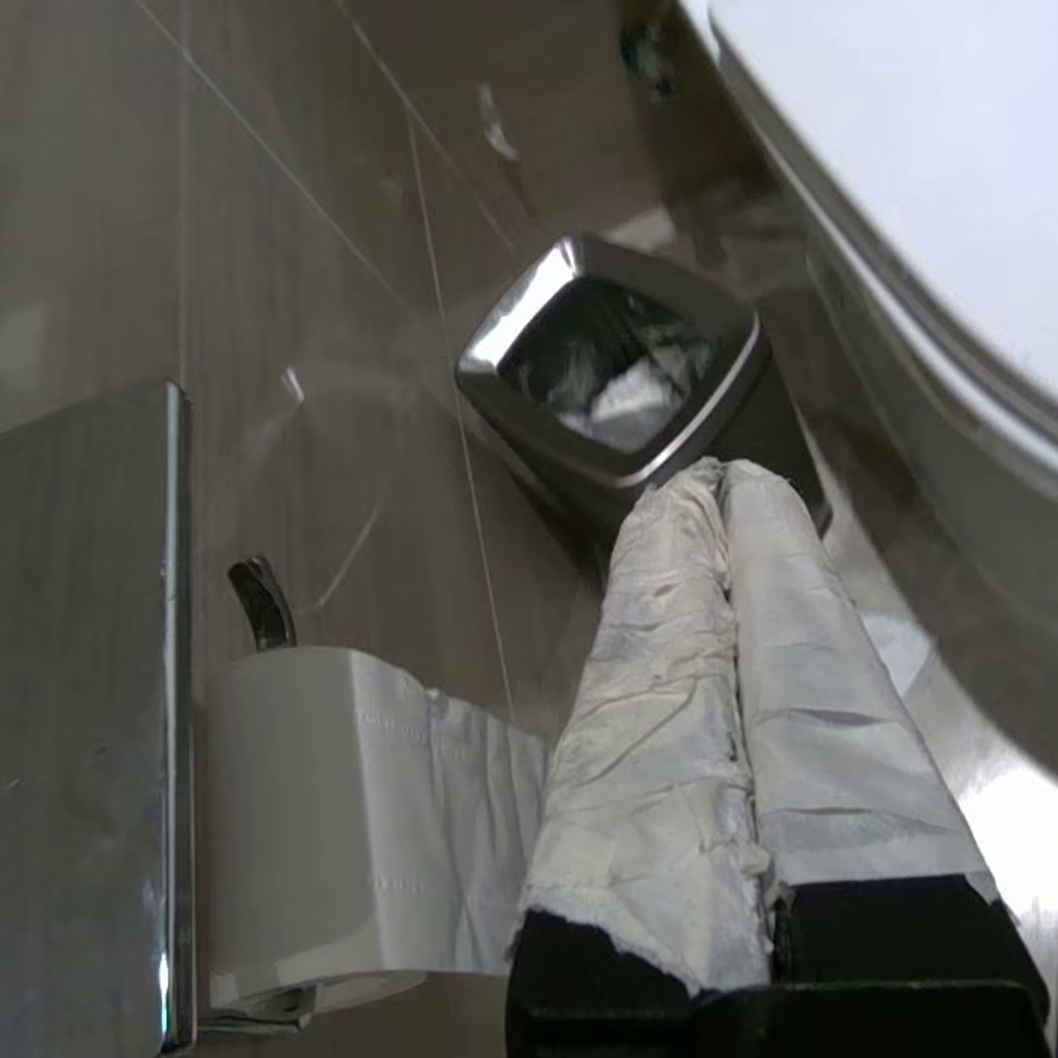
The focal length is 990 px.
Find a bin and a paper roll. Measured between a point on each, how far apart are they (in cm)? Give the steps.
Bin: pixel (622, 383), depth ≈ 83.0 cm
Paper roll: pixel (373, 789), depth ≈ 28.8 cm
Offset in the image plane ≈ 23.0 cm
Depth offset = 83.0 - 28.8 = 54.2 cm
Straight-line distance = √(offset in the image plane² + depth offset²) = √(23.0² + 54.2²) = 58.9 cm
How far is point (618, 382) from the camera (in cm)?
83.4
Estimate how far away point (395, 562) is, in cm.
56.6
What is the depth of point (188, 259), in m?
0.482
